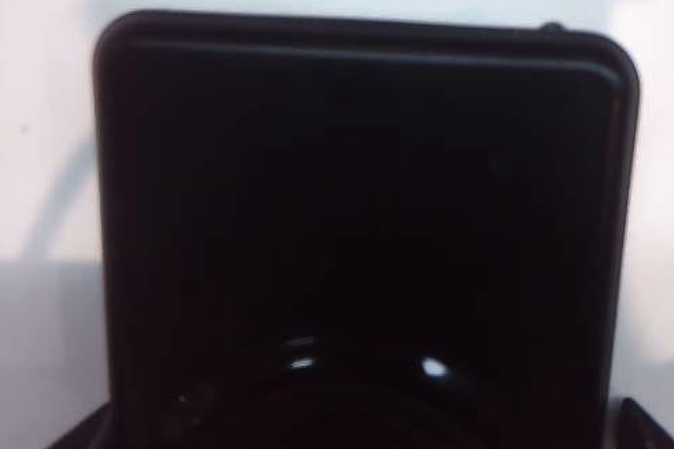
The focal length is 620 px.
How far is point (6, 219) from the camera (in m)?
0.097
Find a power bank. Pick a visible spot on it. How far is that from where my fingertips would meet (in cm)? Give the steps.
Where the fingertips would meet: pixel (372, 411), depth: about 9.6 cm
Power bank: pixel (361, 254), depth: about 8.1 cm
Forward = object depth - fingertip depth = 8.1 - 9.6 = -1.5 cm
Right of the fingertips: about 0.0 cm
Down from the fingertips: about -2.6 cm
Distance = sqrt(forward^2 + right^2 + down^2) = sqrt((-1.5)^2 + 0.0^2 + (-2.6)^2) = 3.0 cm
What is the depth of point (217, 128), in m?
0.079
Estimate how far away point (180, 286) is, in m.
0.083
